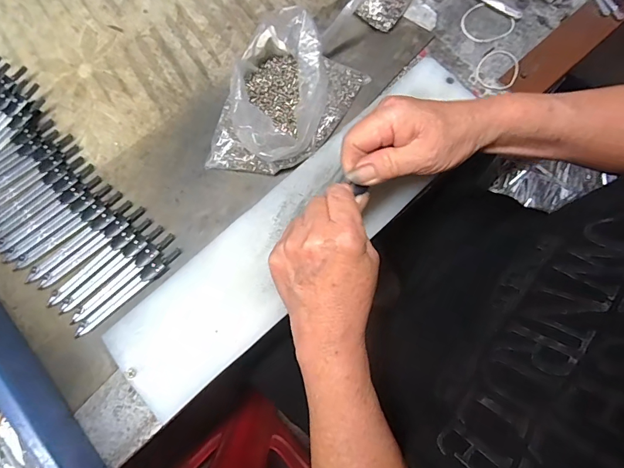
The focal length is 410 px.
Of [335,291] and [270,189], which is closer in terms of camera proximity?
[335,291]

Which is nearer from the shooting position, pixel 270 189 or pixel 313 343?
pixel 313 343

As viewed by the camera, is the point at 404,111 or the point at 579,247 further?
the point at 404,111

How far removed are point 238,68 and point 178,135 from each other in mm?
91

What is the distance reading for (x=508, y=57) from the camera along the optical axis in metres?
0.409

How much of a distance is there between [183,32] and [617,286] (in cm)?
42.3

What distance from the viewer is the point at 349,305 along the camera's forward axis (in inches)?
10.59

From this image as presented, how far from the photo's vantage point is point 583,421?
191 mm

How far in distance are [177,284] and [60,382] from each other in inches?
5.13

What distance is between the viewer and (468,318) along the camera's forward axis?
290 mm

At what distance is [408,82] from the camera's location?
1.292ft

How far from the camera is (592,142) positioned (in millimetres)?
313

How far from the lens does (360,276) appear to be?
0.267 m

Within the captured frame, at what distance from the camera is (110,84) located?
40.1cm

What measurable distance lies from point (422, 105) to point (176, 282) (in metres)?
0.249

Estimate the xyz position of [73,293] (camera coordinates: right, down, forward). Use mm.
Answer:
(-216, 54, 354)

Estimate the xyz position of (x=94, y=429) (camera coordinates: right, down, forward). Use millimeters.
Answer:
(-185, 166, 335)

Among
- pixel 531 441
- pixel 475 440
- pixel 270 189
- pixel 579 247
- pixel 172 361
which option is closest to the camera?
pixel 531 441

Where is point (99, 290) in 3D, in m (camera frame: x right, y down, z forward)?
(-0.191, 0.051, 0.354)

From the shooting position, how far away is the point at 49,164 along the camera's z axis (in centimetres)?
37.2

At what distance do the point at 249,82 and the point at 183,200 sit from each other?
13.0cm

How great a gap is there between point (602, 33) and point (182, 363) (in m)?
0.502

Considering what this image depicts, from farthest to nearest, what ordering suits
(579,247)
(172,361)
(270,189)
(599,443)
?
(270,189) → (172,361) → (579,247) → (599,443)
